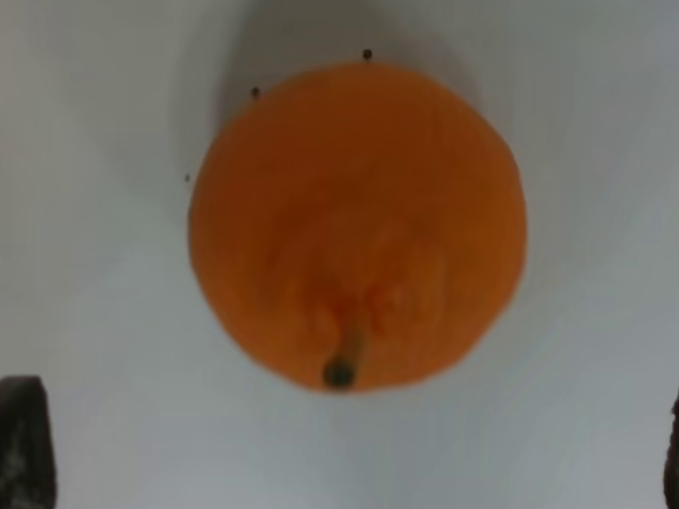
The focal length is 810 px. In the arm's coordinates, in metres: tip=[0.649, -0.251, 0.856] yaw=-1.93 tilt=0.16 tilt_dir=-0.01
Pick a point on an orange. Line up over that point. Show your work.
Orange: at (359, 225)
Where the gripper would land: (363, 324)
Gap right in the image ≈ -0.001 m
Gap up in the image ≈ 0.020 m
Image right, in the arm's axes = (cos(yaw), sin(yaw)) = (cos(-1.93), sin(-1.93)) = (-0.352, -0.936)
Image up, in the arm's axes = (-sin(yaw), cos(yaw)) = (0.936, -0.352)
Move = gap right × image right + gap up × image up = -0.001 × (-0.352, -0.936) + 0.020 × (0.936, -0.352) = (0.019, -0.006) m
Target = tip + move = (0.649, -0.251) + (0.019, -0.006) = (0.668, -0.257) m
Distance to move = √(0.019² + (-0.006)²) = 0.01992 m
Lined up before moving (within 0.02 m)? 0.01992 < 0.02, so yes
